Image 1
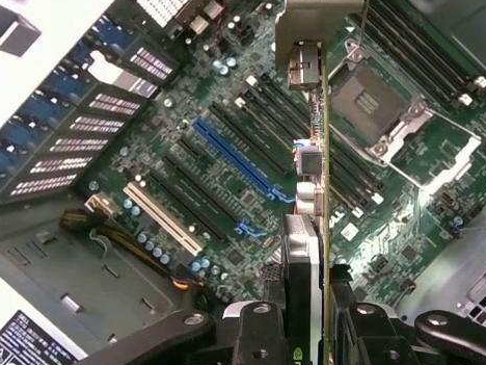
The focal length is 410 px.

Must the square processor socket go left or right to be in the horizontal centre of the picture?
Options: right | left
left
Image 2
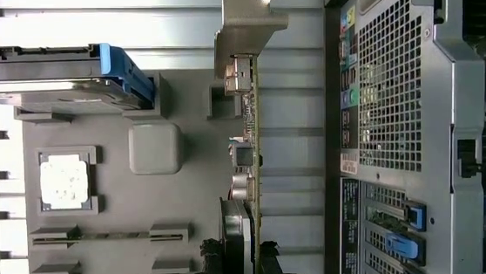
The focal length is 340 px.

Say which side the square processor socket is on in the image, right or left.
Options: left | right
left
